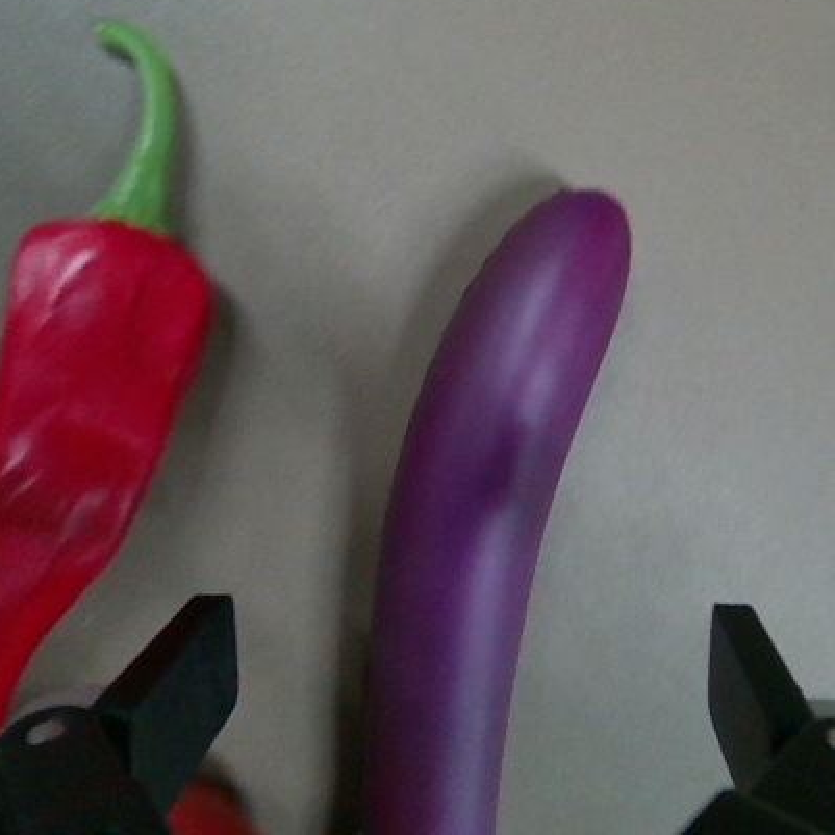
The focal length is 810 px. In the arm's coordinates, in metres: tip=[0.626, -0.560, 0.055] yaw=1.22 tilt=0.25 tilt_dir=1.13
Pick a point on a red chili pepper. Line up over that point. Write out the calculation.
Red chili pepper: pixel (59, 429)
Going straight down, the gripper lands at: (459, 611)
Gap right in the image ≈ -0.080 m
Gap up in the image ≈ 0.046 m
Image right, in the arm's axes = (cos(yaw), sin(yaw)) = (cos(1.22), sin(1.22)) = (0.344, 0.939)
Image up, in the arm's axes = (-sin(yaw), cos(yaw)) = (-0.939, 0.344)
Move = gap right × image right + gap up × image up = -0.080 × (0.344, 0.939) + 0.046 × (-0.939, 0.344) = (-0.071, -0.059) m
Goal = tip + move = (0.626, -0.560) + (-0.071, -0.059) = (0.555, -0.619) m
Length of the move = √((-0.071)² + (-0.059)²) = 0.092 m
Lined up before moving (within 0.02 m)? 0.092 ≥ 0.02, so no
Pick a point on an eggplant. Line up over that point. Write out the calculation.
Eggplant: pixel (477, 521)
Going straight down, the gripper lands at: (459, 611)
Gap right in the image ≈ 0.005 m
Gap up in the image ≈ 0.021 m
Image right, in the arm's axes = (cos(yaw), sin(yaw)) = (cos(1.22), sin(1.22)) = (0.344, 0.939)
Image up, in the arm's axes = (-sin(yaw), cos(yaw)) = (-0.939, 0.344)
Move = gap right × image right + gap up × image up = 0.005 × (0.344, 0.939) + 0.021 × (-0.939, 0.344) = (-0.018, 0.012) m
Goal = tip + move = (0.626, -0.560) + (-0.018, 0.012) = (0.608, -0.548) m
Length of the move = √((-0.018)² + 0.012²) = 0.022 m
Lined up before moving (within 0.02 m)? 0.022 ≥ 0.02, so no
